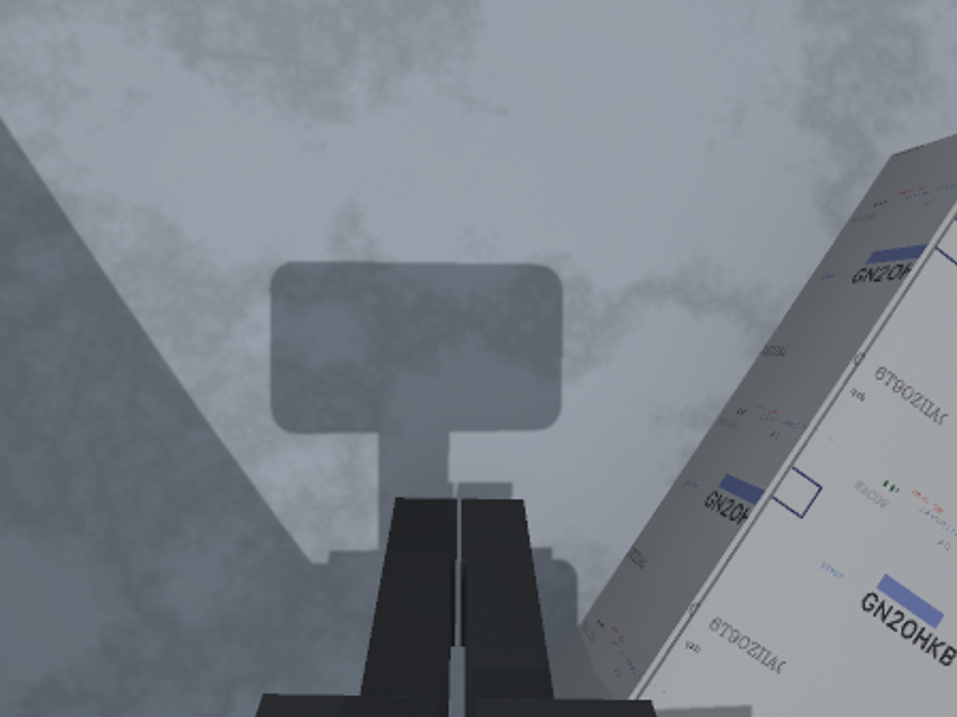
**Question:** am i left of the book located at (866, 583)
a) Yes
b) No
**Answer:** a)

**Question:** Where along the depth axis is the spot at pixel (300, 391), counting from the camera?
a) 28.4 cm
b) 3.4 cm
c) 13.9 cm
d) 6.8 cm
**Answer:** c)

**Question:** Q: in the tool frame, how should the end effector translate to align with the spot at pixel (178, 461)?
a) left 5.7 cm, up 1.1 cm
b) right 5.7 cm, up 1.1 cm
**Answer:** a)

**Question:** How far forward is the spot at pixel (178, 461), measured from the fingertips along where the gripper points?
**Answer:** 1.0 cm.

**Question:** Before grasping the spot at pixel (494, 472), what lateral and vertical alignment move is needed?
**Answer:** Right 0.7 cm, up 0.5 cm.

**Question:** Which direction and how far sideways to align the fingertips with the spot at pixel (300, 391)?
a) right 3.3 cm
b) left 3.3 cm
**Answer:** b)

